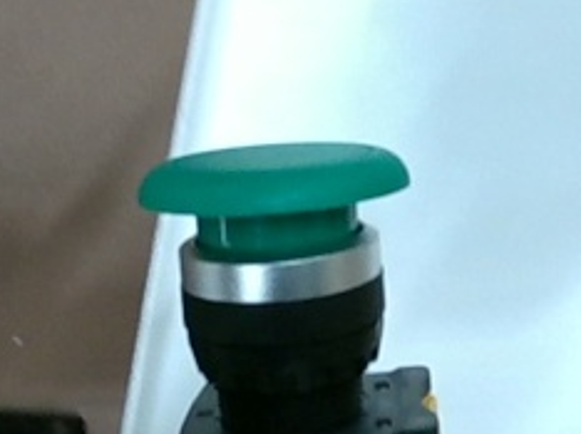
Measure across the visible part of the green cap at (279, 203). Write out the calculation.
Actual size ~ 3.1 cm
Edges: (142, 203), (356, 203)
Size in the image = 356 - 142 = 214 px
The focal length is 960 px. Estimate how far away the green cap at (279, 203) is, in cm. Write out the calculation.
Depth = focal length * actual size / size in the image = 960 * 3.1 / 214 = 13.9 cm
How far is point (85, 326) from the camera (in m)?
0.316
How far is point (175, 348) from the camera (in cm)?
26.9
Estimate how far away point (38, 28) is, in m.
0.300
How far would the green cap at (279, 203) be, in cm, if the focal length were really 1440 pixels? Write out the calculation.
Depth = focal length * actual size / size in the image = 1440 * 3.1 / 214 = 20.9 cm
